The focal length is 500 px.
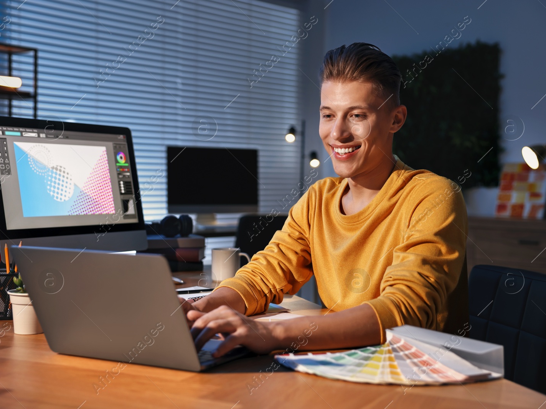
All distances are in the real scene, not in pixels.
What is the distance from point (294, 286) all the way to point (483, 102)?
3.16m

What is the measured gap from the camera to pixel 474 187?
13.4ft

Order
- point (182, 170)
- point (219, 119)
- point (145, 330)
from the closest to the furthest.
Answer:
1. point (145, 330)
2. point (182, 170)
3. point (219, 119)

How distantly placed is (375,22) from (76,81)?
8.92ft

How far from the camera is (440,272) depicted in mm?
1000

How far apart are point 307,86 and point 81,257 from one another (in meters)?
4.78

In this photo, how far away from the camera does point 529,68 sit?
12.3 ft

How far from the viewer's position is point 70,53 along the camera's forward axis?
387cm

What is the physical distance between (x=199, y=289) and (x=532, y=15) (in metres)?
3.57

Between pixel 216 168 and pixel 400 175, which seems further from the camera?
pixel 216 168

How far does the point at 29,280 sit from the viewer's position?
0.83 metres

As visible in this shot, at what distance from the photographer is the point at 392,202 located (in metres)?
1.24

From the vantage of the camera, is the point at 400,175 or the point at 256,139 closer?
the point at 400,175

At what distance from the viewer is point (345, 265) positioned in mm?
1292

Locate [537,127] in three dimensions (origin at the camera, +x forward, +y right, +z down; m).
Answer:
(3.72, 1.97, -0.58)

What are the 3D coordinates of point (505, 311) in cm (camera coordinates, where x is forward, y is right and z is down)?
(124, 58, 27)

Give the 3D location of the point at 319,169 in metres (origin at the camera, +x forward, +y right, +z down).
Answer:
(5.27, 0.49, -0.37)

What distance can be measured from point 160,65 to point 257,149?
3.62ft

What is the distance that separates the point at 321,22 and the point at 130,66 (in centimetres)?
216

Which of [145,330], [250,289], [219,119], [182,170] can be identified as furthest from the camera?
[219,119]

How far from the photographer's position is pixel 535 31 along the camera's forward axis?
3.69 metres

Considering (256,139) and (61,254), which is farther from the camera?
(256,139)

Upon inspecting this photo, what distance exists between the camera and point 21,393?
705 millimetres
